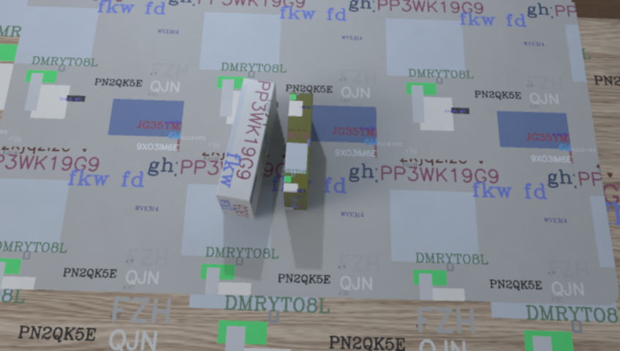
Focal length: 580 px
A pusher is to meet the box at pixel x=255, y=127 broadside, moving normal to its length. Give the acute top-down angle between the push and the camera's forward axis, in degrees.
Roughly 80 degrees.
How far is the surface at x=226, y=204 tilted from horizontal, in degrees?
Roughly 90 degrees.
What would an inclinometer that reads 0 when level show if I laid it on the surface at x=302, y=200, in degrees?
Roughly 90 degrees.
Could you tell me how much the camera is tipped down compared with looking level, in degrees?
Roughly 70 degrees.
